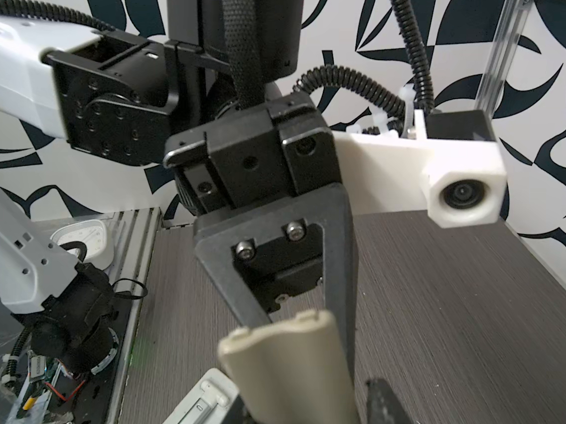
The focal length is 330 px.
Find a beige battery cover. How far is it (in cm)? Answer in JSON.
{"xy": [284, 360], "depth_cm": 7.1}
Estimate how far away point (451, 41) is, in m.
0.676
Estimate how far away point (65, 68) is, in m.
0.192
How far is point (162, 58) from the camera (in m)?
0.223
